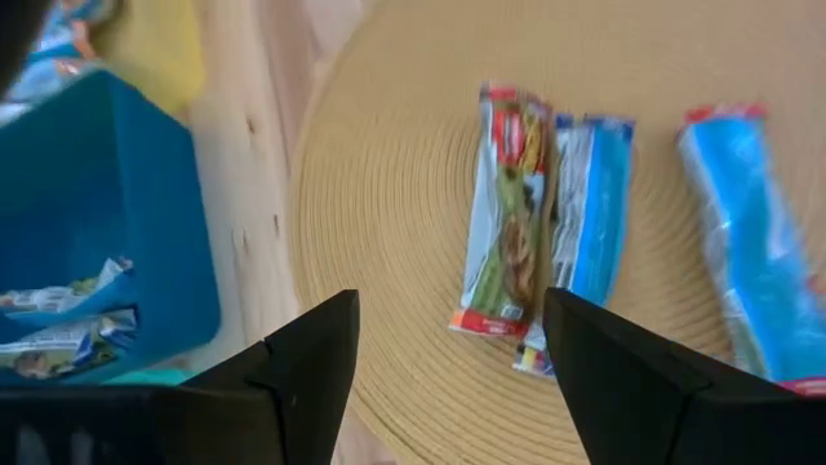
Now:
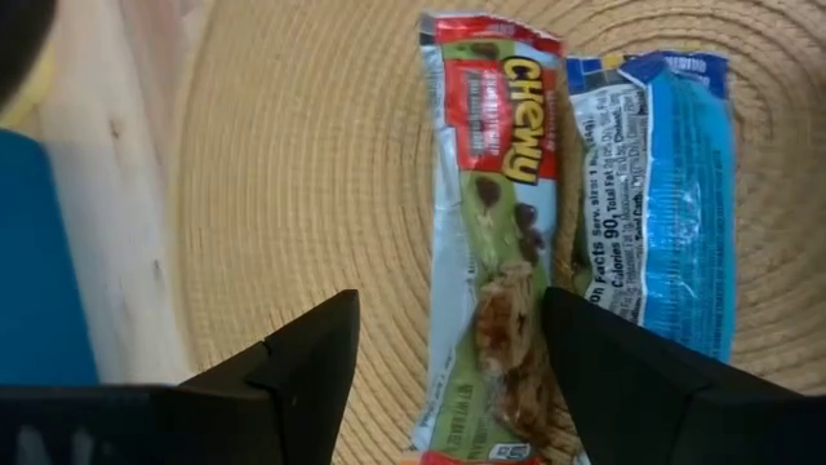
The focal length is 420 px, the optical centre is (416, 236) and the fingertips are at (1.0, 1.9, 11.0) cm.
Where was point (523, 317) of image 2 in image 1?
[525, 239]
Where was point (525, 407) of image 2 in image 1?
[522, 287]
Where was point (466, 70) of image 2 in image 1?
[504, 116]
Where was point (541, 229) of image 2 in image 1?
[535, 198]
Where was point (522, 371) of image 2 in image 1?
[522, 266]
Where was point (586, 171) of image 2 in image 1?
[560, 170]
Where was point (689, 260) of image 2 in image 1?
[603, 220]
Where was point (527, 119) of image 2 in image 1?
[532, 142]
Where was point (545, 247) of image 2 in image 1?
[537, 207]
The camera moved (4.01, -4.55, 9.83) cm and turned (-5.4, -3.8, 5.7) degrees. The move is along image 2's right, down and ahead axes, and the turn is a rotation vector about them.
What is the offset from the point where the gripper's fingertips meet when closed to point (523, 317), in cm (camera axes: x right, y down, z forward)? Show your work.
Match in image 1: (525, 239)
Lens distortion: small
Without the rotation = (525, 239) rotated by (5.4, 3.8, -5.7) degrees = (554, 186)
Shift in y = 186 - 317 = -131 px
Pixels from centre = 186 - 236 = -50 px
Depth = (focal length * move down - pixels from centre * move ahead) / shift = (420 * (-4.55) - (-50) * 9.83) / (-131) = (-1911 - (-491.5)) / (-131) = -1419.5 / (-131) = 10.8 cm
Right of the camera = (x - centre x) * depth / focal length = (523 - 416) * 10.8 / 420 = 2.8 cm
Down from the camera = (y - centre y) * depth / focal length = (317 - 236) * 10.8 / 420 = 2.1 cm
Offset = (right, down, depth) - fingertips = (2.8, 2.1, 10.8) - (1.0, 1.9, 11.0) = (1.8, 0.2, -0.2) cm
If I closed now, would that point be between the fingertips? yes
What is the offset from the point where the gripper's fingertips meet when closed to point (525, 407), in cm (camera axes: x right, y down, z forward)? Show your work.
Match in image 1: (522, 287)
Lens distortion: small
Without the rotation = (522, 287) rotated by (5.4, 3.8, -5.7) degrees = (554, 236)
Shift in y = 236 - 407 = -171 px
Pixels from centre = 236 - 236 = 0 px
Depth = (focal length * move down - pixels from centre * move ahead) / shift = (420 * (-4.55) - 0 * 9.83) / (-171) = (-1911 - 0) / (-171) = -1911 / (-171) = 11.2 cm
Right of the camera = (x - centre x) * depth / focal length = (525 - 416) * 11.2 / 420 = 2.9 cm
Down from the camera = (y - centre y) * depth / focal length = (407 - 236) * 11.2 / 420 = 4.6 cm
Offset = (right, down, depth) - fingertips = (2.9, 4.6, 11.2) - (1.0, 1.9, 11.0) = (1.9, 2.7, 0.2) cm
If I closed now, would that point be between the fingertips? no
